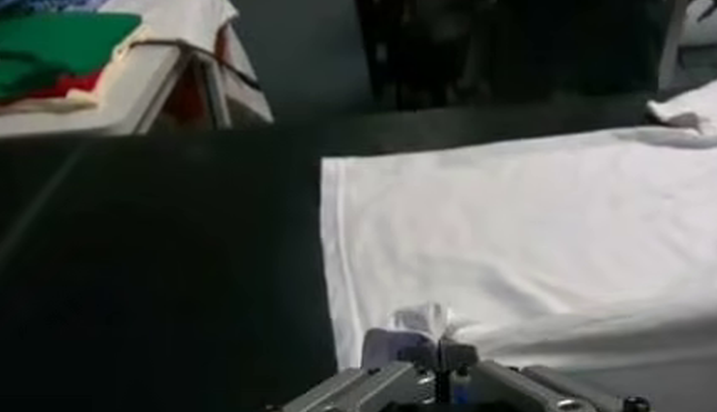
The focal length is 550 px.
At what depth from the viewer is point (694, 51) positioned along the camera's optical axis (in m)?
2.533

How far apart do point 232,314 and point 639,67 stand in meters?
1.117

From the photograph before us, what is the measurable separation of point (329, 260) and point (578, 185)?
0.220 m

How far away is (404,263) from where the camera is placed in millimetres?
400

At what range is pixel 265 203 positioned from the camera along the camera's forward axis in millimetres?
479

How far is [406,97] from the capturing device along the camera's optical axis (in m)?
1.864

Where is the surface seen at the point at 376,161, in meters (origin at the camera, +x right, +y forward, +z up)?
(0.018, 0.510, 0.040)

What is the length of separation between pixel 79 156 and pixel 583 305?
19.33 inches

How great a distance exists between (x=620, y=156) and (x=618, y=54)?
0.779 metres

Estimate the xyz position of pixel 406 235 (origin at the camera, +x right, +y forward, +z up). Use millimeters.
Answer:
(38, 425, -23)

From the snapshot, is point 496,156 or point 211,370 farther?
point 496,156

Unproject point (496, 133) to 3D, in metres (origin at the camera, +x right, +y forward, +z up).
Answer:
(0.138, 0.537, 0.072)

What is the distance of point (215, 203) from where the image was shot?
48.6 cm

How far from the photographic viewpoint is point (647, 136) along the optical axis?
1.649 feet

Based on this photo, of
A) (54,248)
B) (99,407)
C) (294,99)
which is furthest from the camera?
(294,99)

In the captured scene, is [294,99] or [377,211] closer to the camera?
[377,211]

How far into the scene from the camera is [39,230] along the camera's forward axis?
18.93 inches

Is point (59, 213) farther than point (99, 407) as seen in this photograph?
Yes

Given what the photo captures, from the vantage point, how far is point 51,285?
424 millimetres

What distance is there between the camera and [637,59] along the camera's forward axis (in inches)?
45.08

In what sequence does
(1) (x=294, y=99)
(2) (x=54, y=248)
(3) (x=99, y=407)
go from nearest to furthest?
(3) (x=99, y=407)
(2) (x=54, y=248)
(1) (x=294, y=99)

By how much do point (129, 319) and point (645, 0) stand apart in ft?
3.701

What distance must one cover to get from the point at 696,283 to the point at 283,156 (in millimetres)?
366
